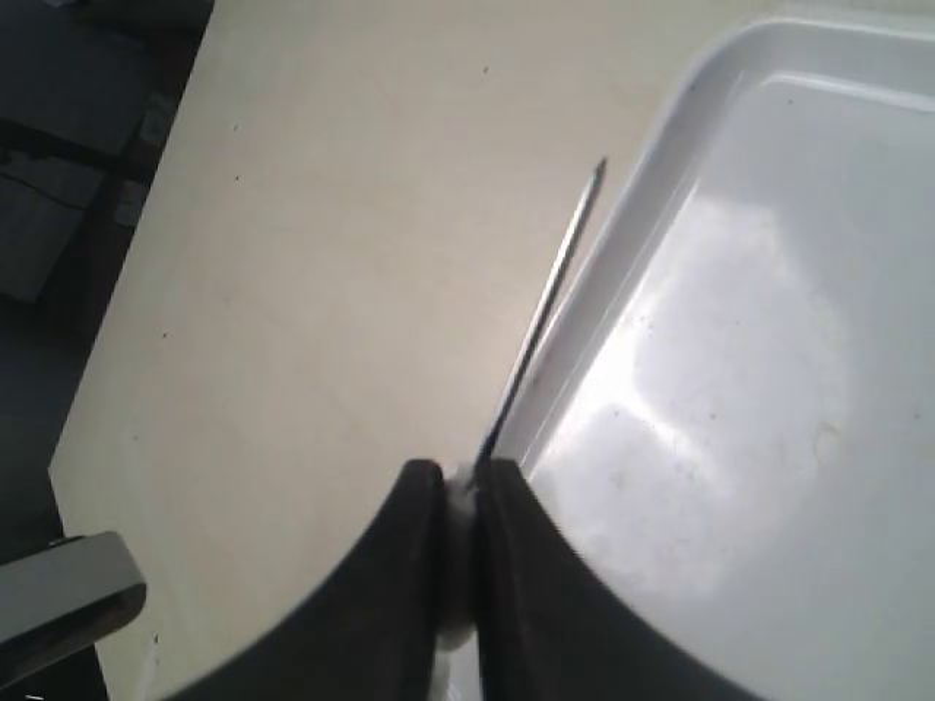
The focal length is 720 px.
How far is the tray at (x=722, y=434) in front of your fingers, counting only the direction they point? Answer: 2.9 inches.
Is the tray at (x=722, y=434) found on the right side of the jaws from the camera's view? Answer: Yes.
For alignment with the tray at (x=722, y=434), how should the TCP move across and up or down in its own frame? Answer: Right by 2.8 inches / down by 1.1 inches.
